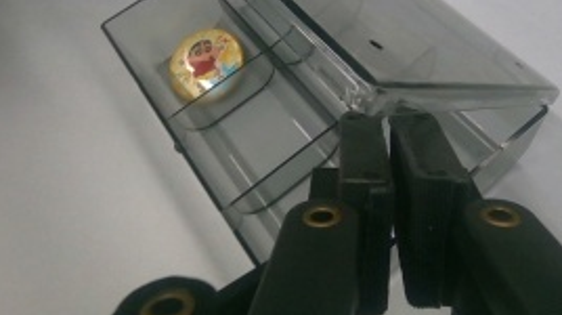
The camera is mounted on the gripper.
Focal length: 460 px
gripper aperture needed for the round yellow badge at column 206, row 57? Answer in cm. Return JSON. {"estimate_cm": 4.2}
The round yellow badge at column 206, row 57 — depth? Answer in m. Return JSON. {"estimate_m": 0.254}
